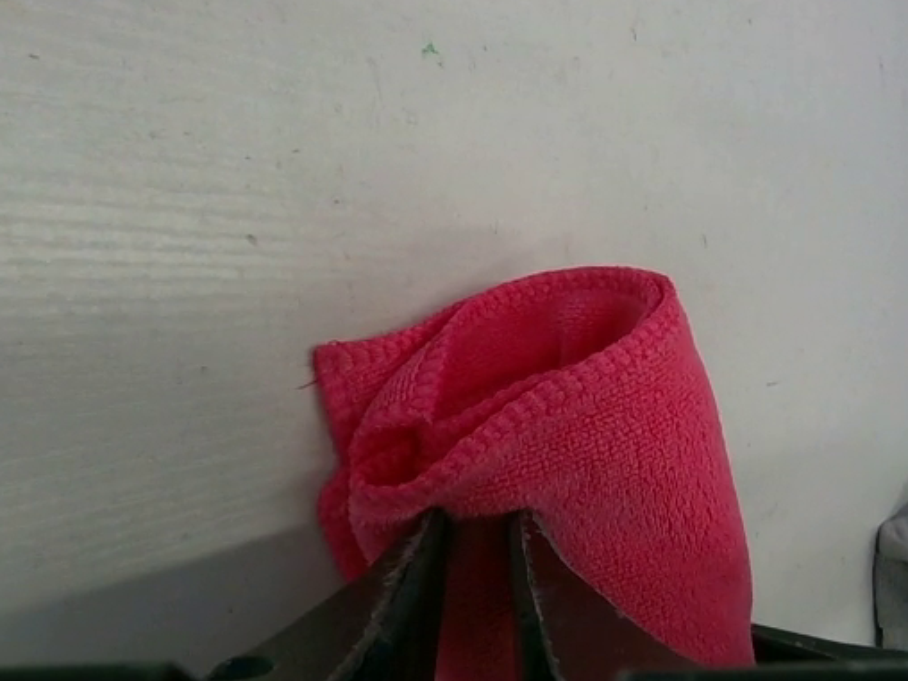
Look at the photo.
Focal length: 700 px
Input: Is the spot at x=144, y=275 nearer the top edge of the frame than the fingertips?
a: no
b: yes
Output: b
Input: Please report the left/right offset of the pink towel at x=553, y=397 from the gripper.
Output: right: 0.6 inches
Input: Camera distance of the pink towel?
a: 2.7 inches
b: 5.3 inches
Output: b
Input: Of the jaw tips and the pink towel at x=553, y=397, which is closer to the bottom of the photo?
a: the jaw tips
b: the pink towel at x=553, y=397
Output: a
